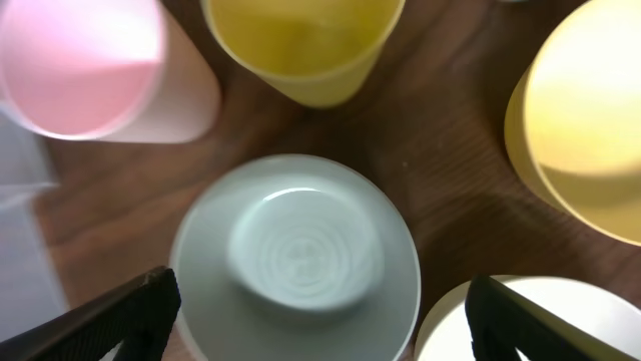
Left or right: where is the white bowl at x=294, y=261 relative to the jaws?
left

How far forward, along the gripper's axis, is the white bowl at x=294, y=261 from the tips of the jaws?
Approx. 90 mm.

